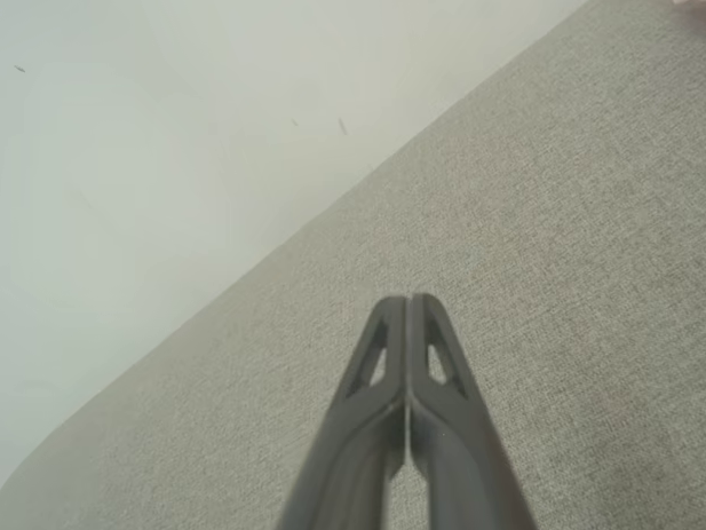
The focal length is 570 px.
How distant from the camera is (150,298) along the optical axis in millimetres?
730

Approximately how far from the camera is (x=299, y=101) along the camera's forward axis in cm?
58.4

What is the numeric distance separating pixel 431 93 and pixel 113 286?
1.472 ft

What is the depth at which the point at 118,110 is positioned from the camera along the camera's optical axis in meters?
0.600

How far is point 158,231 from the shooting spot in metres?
0.677

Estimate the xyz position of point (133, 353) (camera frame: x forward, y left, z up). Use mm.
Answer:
(779, 291, -118)

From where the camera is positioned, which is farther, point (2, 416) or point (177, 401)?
point (2, 416)

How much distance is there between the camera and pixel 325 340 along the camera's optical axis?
31.1 cm

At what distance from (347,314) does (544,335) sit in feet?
0.439

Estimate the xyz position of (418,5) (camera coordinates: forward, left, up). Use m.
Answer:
(0.529, -0.062, 0.243)

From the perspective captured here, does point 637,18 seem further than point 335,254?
No

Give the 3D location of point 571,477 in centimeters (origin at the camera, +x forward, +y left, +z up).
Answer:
(16.3, -6.8, -6.6)

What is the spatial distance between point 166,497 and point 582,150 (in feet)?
0.975

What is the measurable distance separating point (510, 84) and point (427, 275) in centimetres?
16.6

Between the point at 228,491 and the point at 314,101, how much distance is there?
41.0cm

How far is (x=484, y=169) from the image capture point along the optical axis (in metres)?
0.309

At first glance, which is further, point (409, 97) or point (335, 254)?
point (409, 97)

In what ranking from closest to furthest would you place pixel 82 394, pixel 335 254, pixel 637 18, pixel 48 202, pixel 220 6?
1. pixel 637 18
2. pixel 335 254
3. pixel 220 6
4. pixel 48 202
5. pixel 82 394

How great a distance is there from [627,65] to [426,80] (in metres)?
0.310

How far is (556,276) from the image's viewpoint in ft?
0.707

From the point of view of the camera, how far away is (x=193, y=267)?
2.305 ft

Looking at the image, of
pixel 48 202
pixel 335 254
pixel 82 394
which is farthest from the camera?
pixel 82 394

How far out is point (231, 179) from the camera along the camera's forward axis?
63.5cm
